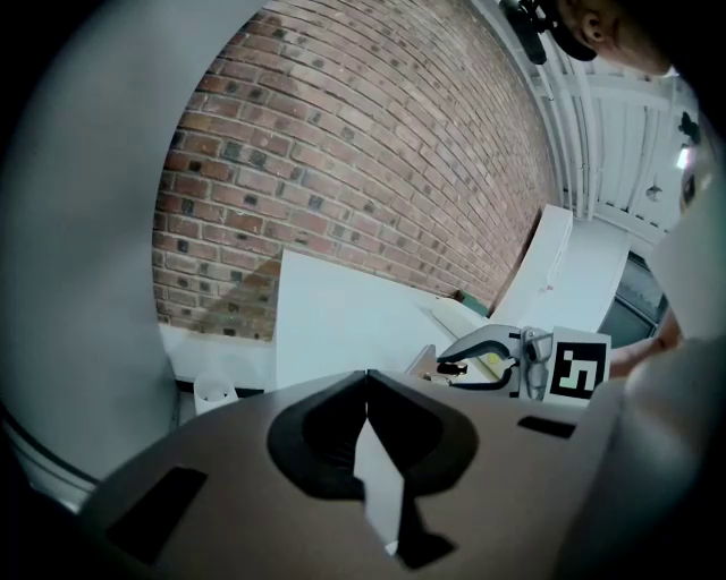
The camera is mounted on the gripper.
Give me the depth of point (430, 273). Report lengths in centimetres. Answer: 84.2 centimetres
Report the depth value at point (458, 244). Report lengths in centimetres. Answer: 83.1 centimetres
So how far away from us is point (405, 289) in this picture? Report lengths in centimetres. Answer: 71.6 centimetres
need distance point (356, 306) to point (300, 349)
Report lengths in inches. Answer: 7.4 inches
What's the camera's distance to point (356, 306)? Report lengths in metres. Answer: 0.362 metres
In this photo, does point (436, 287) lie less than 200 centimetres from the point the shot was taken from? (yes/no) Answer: Yes
